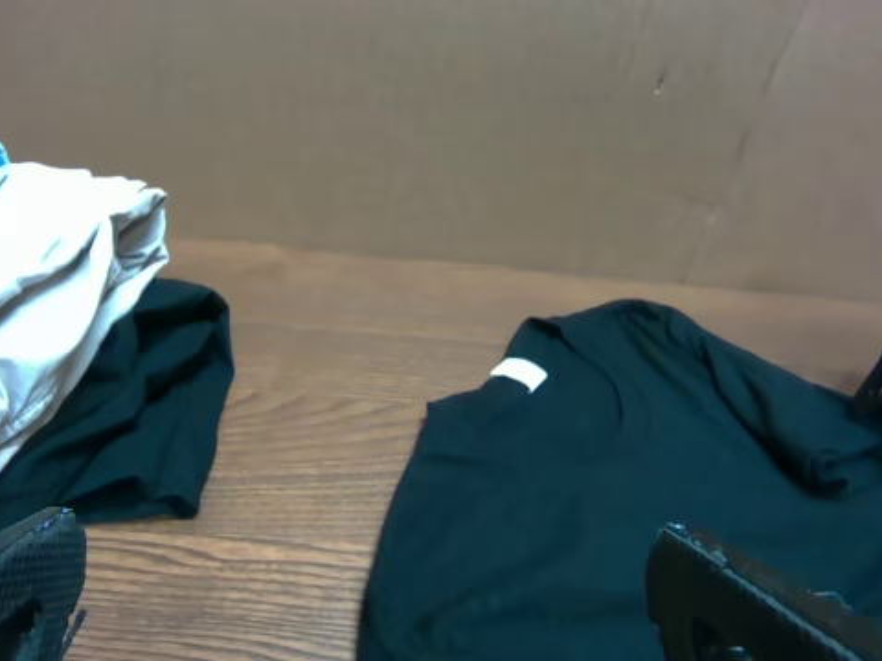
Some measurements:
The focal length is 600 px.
The lateral move that lines the hand up with the dark fabric located at (666, 432) is 0.201 m right.
With respect to the fingers, the dark cloth located at (118, 458) is located on the left.
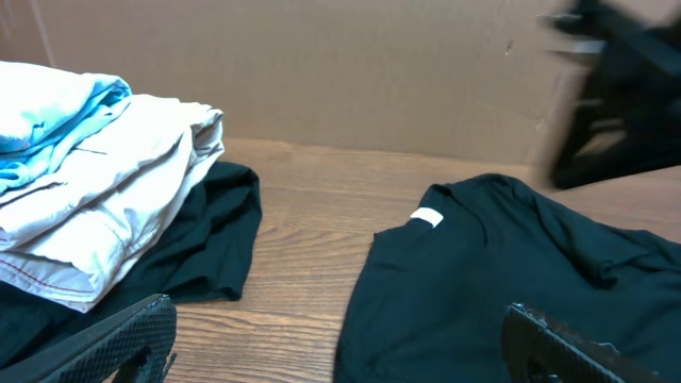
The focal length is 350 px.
The lateral move that lines the hand up with the dark cloth located at (512, 250) is 0.201 m right.
